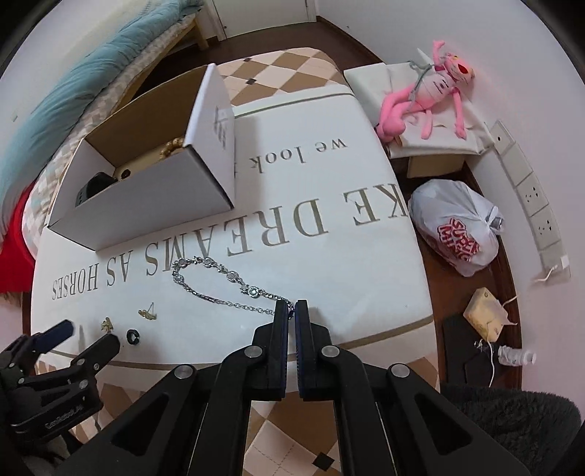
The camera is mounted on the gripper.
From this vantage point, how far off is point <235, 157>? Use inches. 7.2
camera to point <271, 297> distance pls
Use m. 0.142
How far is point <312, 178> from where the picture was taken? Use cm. 16.6
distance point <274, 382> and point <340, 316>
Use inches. 3.0
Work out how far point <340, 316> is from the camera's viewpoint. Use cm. 13.2
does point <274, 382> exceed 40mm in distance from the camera Yes
